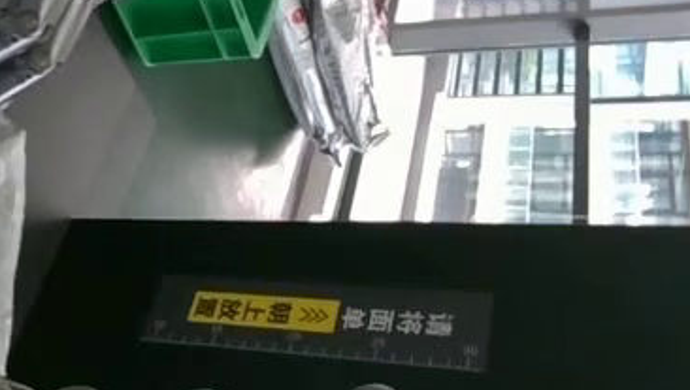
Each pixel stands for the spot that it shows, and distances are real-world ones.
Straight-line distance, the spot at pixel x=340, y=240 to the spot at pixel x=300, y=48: 53 cm.
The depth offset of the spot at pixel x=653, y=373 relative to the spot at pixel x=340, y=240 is -9 cm.
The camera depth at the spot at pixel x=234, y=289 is 49 cm.
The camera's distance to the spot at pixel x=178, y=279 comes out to 51 cm.
